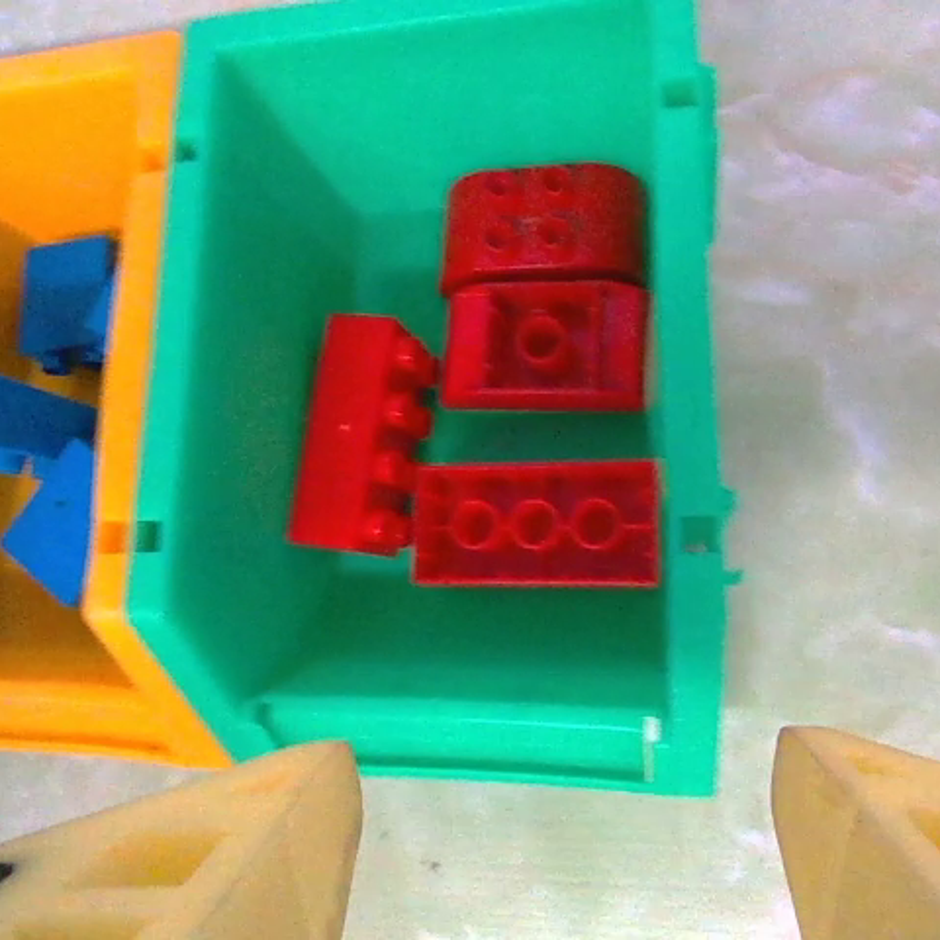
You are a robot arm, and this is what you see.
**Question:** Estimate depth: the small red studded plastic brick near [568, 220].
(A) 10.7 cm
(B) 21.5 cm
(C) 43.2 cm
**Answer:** (B) 21.5 cm

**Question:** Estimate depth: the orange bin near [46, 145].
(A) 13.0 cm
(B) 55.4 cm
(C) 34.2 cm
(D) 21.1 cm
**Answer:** (D) 21.1 cm

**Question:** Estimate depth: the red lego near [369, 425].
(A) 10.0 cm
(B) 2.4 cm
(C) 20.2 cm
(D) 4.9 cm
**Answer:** (C) 20.2 cm

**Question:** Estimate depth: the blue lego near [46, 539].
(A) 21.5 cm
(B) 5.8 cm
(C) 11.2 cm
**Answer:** (A) 21.5 cm

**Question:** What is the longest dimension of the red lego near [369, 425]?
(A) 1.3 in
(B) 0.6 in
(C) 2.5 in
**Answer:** (C) 2.5 in

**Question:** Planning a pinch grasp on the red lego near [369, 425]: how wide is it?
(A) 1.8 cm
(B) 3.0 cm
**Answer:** (B) 3.0 cm

